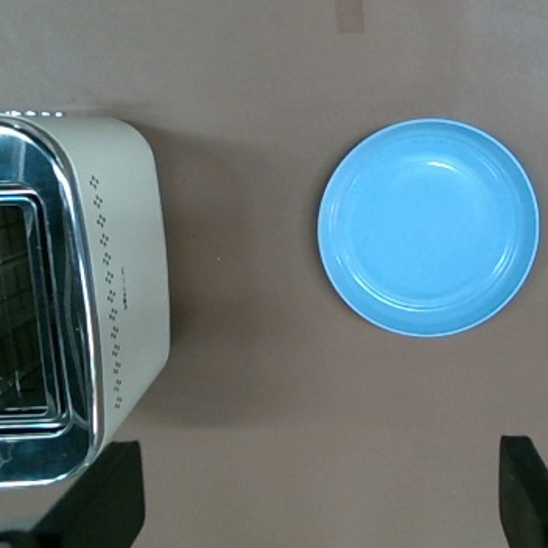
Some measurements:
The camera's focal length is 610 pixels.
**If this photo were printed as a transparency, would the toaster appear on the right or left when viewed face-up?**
left

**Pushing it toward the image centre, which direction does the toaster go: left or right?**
right

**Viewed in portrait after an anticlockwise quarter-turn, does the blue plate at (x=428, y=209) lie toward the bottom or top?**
top

